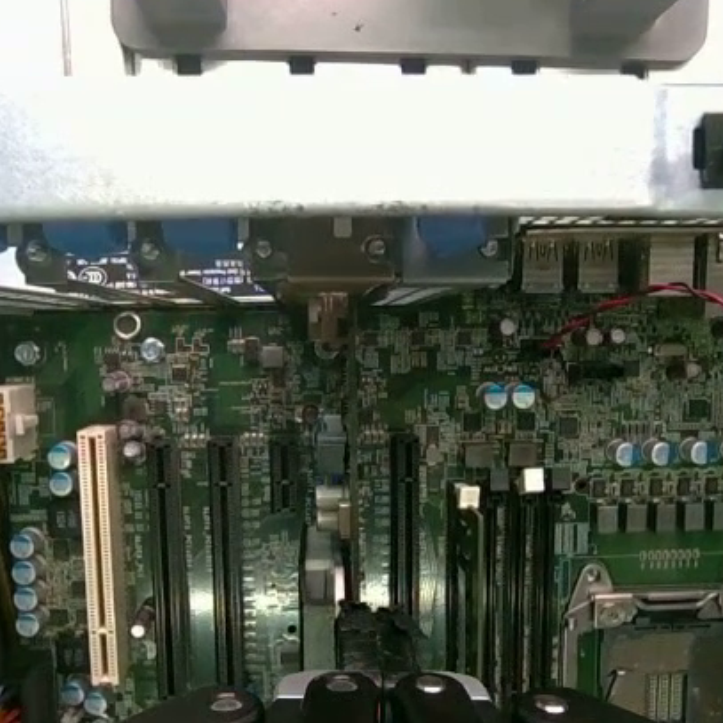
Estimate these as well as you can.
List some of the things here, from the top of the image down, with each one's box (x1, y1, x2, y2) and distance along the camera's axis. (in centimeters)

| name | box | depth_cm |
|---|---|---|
| white PCI slot | [76, 425, 128, 686] | 22.6 |
| black memory slot | [389, 432, 419, 618] | 23.7 |
| black memory slot | [208, 437, 245, 686] | 23.4 |
| black memory slot | [268, 437, 300, 513] | 23.3 |
| black memory slot | [144, 439, 190, 698] | 24.1 |
| blue capacitor | [46, 441, 76, 471] | 23.1 |
| blue capacitor | [48, 471, 76, 497] | 23.1 |
| black memory slot | [499, 490, 533, 703] | 23.9 |
| blue capacitor | [9, 526, 46, 560] | 23.3 |
| blue capacitor | [11, 558, 43, 586] | 23.3 |
| blue capacitor | [12, 586, 39, 613] | 23.4 |
| blue capacitor | [14, 613, 43, 640] | 23.5 |
| blue capacitor | [83, 691, 108, 718] | 24.0 |

